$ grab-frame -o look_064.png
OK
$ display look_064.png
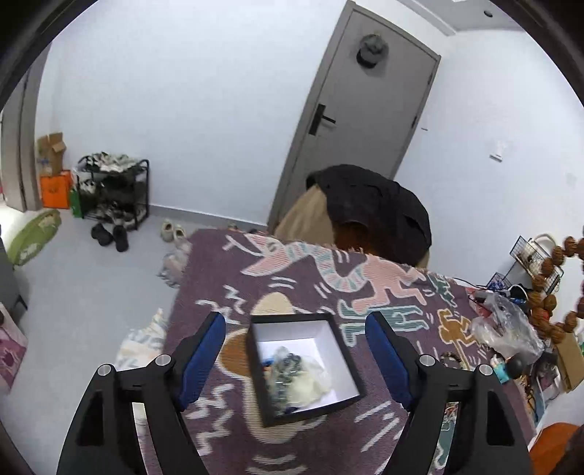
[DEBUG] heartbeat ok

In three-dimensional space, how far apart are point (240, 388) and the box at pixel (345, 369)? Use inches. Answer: Roughly 4.8 in.
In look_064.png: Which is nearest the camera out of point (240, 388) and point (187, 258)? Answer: Point (240, 388).
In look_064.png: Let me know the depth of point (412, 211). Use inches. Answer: Roughly 27.7 in.
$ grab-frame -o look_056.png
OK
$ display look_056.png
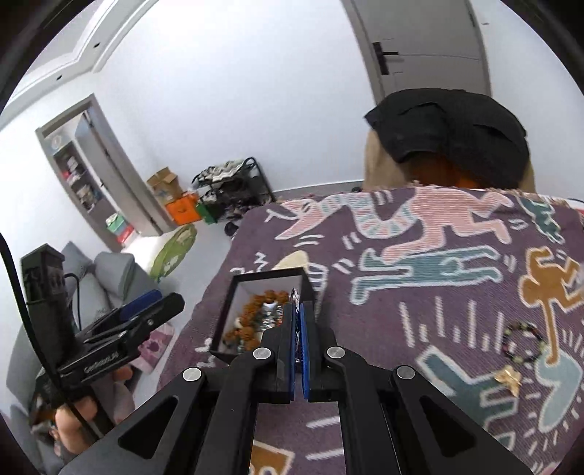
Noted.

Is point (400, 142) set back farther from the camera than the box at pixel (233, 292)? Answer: Yes.
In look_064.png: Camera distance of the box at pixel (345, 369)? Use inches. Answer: Roughly 9.0 in.
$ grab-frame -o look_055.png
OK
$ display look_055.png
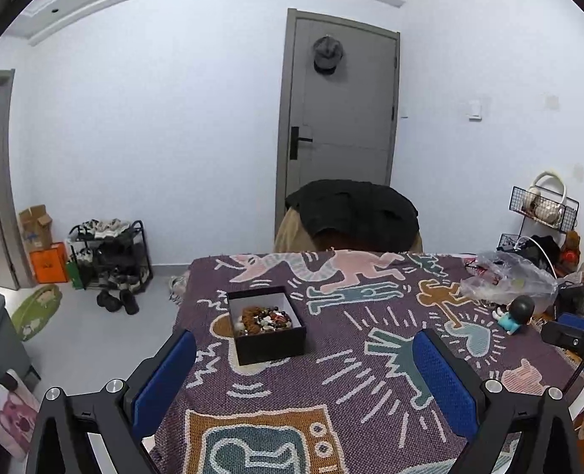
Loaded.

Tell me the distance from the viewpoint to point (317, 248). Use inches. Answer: Roughly 33.4 in.
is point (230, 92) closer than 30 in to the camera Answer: No.
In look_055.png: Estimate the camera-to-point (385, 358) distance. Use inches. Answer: Roughly 14.3 in.
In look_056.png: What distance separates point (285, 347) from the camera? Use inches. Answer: Roughly 3.3 in.
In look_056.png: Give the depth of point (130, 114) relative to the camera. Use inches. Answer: Roughly 61.7 in.
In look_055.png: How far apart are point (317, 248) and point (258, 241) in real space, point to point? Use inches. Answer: Roughly 46.5 in.
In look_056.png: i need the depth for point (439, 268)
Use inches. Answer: Roughly 10.4 in.
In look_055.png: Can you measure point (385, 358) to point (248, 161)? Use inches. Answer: Roughly 63.8 in.
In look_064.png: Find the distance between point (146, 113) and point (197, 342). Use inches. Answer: Roughly 69.7 in.
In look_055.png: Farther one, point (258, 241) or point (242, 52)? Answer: Point (258, 241).
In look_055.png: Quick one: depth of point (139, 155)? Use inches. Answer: Roughly 61.8 in.
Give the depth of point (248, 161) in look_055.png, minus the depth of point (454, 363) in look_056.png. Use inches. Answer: 61.7 in.
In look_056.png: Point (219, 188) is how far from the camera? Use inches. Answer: Roughly 72.6 in.
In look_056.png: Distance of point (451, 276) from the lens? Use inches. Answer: Roughly 9.8 in.
